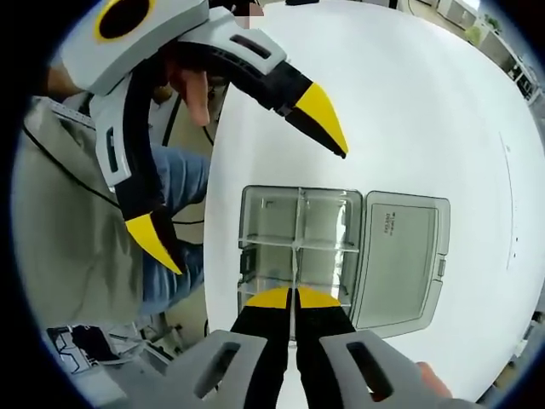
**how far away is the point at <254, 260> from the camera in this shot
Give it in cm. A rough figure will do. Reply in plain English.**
The depth is 20cm.

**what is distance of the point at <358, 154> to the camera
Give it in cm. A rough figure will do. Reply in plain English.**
I'd say 20cm.

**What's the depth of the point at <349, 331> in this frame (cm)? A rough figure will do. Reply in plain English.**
About 6cm.

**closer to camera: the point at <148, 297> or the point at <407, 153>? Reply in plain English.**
The point at <407, 153> is nearer the lens.

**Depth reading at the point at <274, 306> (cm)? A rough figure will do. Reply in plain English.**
Close to 8cm.

